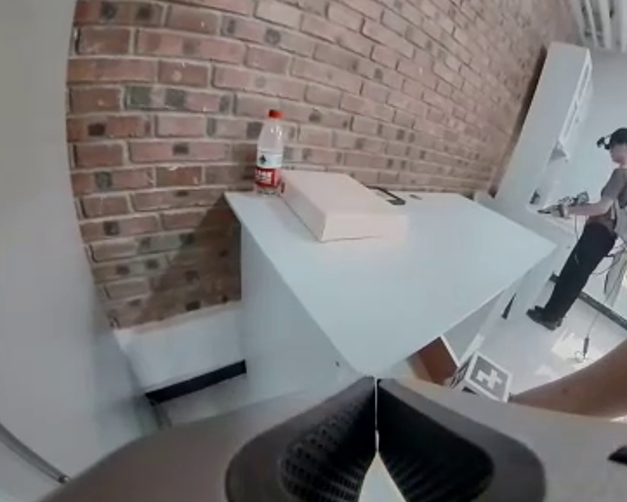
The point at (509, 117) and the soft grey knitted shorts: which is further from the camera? I'd need a view that shows the soft grey knitted shorts, and this one doesn't.
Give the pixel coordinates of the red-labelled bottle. (268, 151)
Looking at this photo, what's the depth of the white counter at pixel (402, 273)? 19.5 inches.
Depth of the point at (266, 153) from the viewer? 25.7 inches.
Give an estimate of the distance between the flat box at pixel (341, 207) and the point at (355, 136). 15.8 inches.
